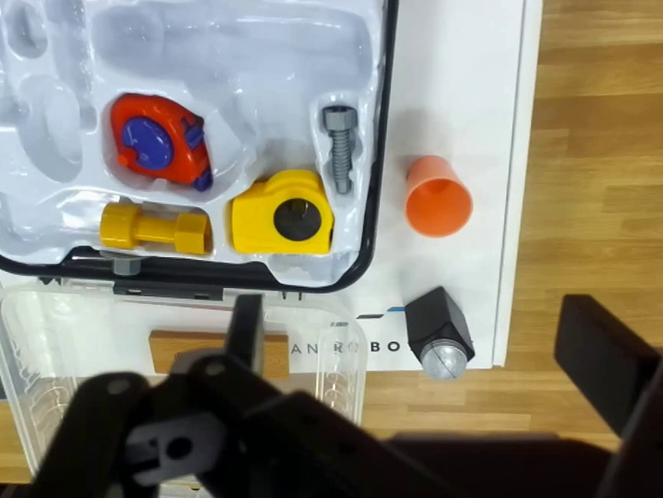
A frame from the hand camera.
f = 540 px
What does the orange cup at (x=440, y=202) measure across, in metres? 0.040m
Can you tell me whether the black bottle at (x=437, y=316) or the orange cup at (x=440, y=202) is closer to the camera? the orange cup
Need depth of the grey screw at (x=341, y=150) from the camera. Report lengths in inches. 12.4in
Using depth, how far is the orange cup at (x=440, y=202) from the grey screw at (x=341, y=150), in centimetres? 7.3cm
